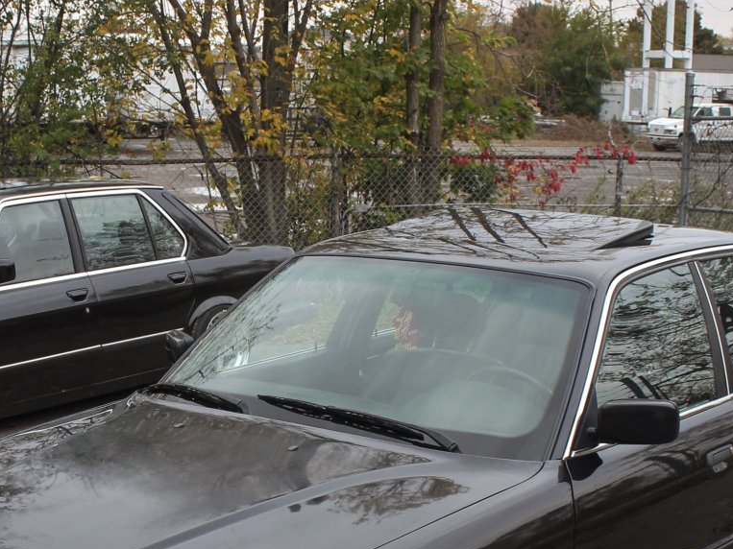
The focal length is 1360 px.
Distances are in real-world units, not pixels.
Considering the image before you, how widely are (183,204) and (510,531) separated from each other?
5937 millimetres

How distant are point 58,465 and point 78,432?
37 cm

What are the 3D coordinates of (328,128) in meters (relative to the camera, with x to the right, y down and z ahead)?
(-0.42, -1.51, 14.40)

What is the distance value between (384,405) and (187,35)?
10001 mm

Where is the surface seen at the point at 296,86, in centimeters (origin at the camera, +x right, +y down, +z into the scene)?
(-75, -195, 1444)

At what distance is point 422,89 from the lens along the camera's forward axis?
14.8 meters

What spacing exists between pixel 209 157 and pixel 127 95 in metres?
1.05

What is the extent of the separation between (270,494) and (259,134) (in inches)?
404

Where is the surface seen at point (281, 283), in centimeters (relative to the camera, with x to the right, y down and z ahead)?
(-32, 3, 513)

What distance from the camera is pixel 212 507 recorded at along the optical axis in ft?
12.1

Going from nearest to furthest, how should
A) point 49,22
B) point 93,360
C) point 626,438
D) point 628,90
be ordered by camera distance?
1. point 626,438
2. point 93,360
3. point 49,22
4. point 628,90

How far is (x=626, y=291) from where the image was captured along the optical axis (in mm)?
4699

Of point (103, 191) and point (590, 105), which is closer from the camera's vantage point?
point (103, 191)

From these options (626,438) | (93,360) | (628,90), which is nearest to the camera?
(626,438)

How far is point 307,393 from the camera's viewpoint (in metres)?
4.49

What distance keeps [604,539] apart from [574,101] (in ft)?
147

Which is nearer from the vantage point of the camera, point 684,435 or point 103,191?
point 684,435

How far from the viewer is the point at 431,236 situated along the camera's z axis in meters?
5.19

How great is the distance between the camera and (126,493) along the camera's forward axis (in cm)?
381

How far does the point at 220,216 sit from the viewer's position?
14.1 metres

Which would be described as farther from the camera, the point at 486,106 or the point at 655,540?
the point at 486,106

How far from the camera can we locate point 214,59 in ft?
44.9

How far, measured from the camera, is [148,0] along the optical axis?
1356cm
